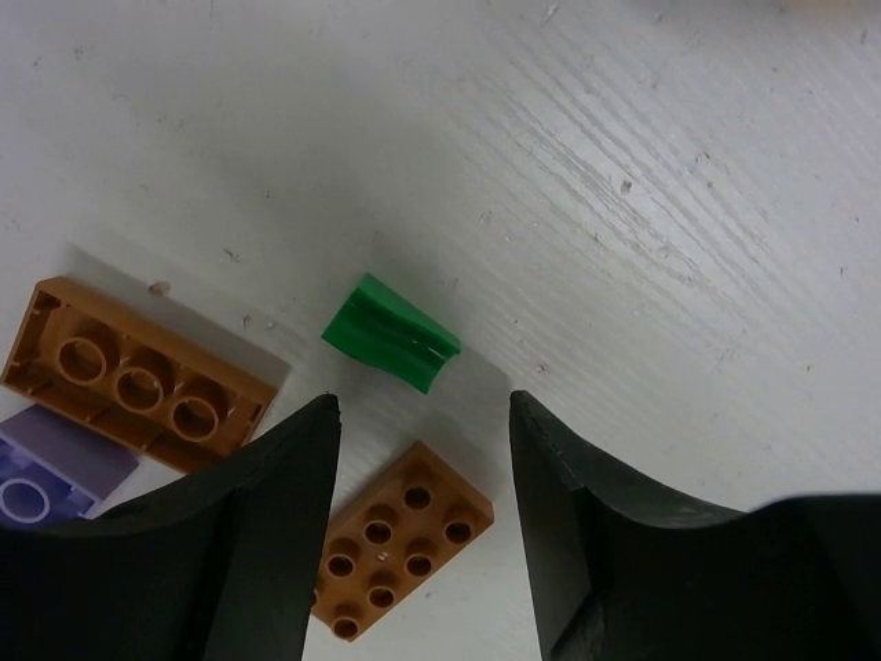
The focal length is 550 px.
- Is the purple lego at (59, 467) positioned to the left or right of the gripper in this frame?
- left
- Find the distance between the purple lego at (59, 467) and the camera. Report lengths in inches.
- 5.4 in
